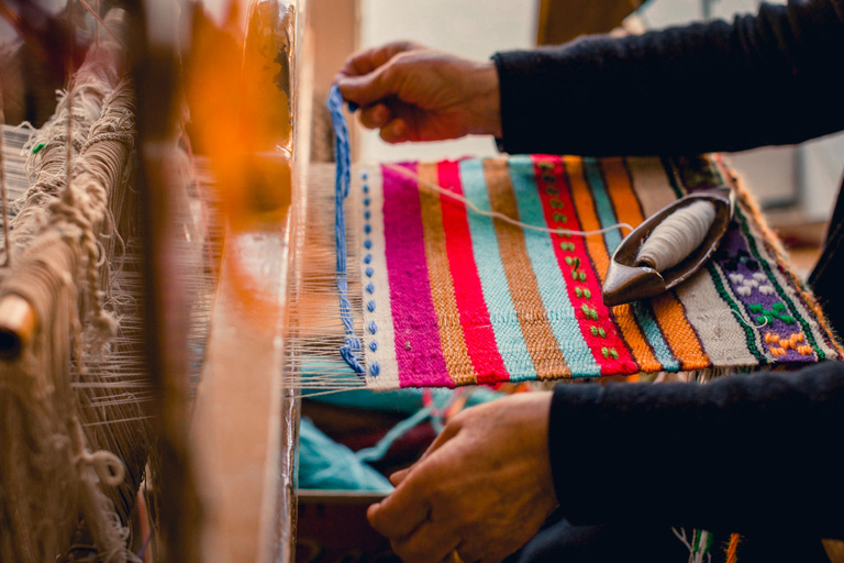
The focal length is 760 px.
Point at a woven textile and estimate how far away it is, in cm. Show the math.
Pixel: (554, 280)
Endpoints: (350, 261), (811, 300)
Apparent size = sqrt((811 - 350)^2 + (300 - 261)^2) = 463 px
Physical size: about 38.3 cm
Distance from the camera = focal length * physical size / apparent size = 760 * 38.3 / 463 = 62.9 cm
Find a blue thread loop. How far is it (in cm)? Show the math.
Pixel: (341, 228)
Endpoints: (334, 85), (352, 368)
Apparent size = sqrt((352 - 334)^2 + (368 - 85)^2) = 284 px
Physical size: about 26.1 cm
Distance from the camera = focal length * physical size / apparent size = 760 * 26.1 / 284 = 69.8 cm
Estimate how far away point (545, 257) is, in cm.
66.1
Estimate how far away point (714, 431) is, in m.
0.495
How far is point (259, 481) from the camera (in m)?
0.403
